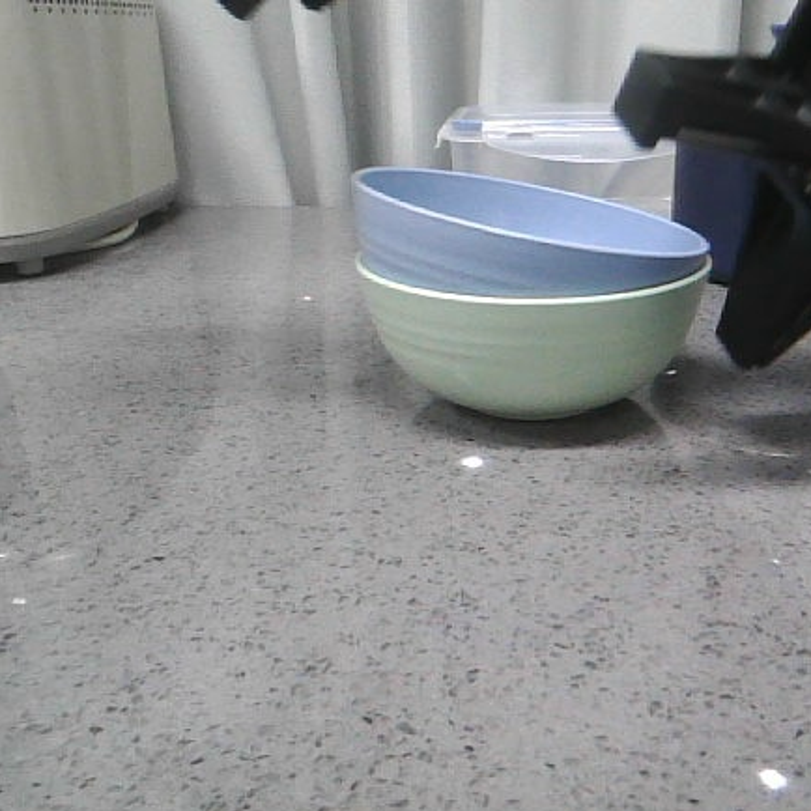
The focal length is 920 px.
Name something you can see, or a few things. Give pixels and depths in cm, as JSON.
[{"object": "cream toaster", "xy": [55, 135], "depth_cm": 51.7}]
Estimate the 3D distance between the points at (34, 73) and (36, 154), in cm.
4.2
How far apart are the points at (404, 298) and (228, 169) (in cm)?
50.7
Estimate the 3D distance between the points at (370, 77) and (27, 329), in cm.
39.8
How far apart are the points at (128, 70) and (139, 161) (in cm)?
5.7
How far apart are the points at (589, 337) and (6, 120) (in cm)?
38.2
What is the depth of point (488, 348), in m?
0.30
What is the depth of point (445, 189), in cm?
39.0
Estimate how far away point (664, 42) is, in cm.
72.4
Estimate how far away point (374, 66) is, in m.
0.77
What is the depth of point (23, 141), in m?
0.50
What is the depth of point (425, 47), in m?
0.73
